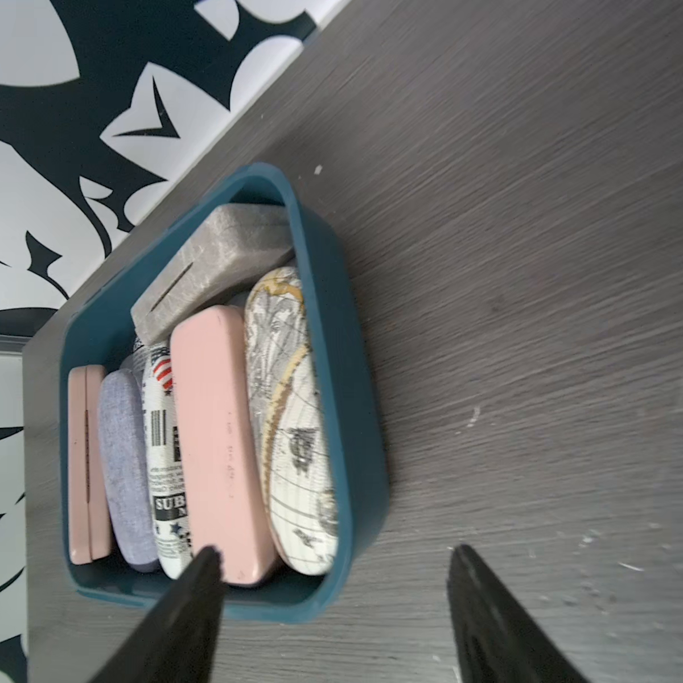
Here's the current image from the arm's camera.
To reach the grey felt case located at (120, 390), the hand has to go left.
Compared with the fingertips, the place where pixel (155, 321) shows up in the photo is higher.
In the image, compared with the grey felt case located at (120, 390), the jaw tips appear lower.
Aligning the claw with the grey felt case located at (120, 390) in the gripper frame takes 19.0 cm left and 8.9 cm down.
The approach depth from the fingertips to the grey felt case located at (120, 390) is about 21.1 cm.
